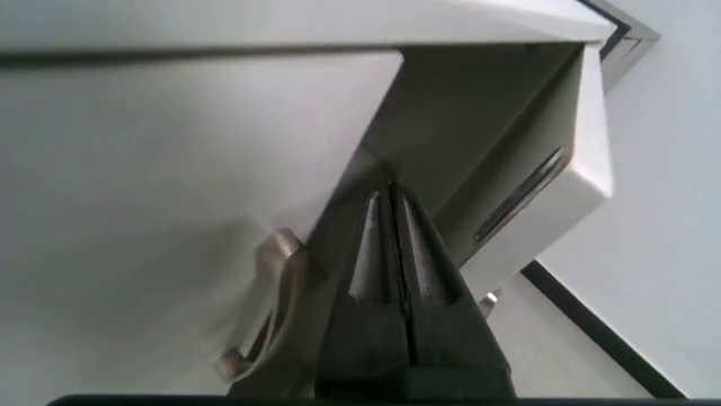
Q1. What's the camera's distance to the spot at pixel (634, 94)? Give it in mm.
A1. 714 mm

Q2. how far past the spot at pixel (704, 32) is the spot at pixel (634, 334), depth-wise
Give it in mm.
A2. 257 mm

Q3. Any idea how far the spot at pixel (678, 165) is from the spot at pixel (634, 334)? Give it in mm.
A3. 427 mm

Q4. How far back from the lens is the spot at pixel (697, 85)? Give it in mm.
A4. 641 mm

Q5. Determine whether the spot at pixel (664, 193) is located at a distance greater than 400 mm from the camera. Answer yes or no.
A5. yes

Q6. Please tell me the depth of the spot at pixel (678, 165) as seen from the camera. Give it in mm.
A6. 696 mm

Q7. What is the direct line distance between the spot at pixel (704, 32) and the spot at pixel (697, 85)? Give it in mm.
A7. 86 mm

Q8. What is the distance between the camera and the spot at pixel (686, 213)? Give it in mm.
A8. 717 mm

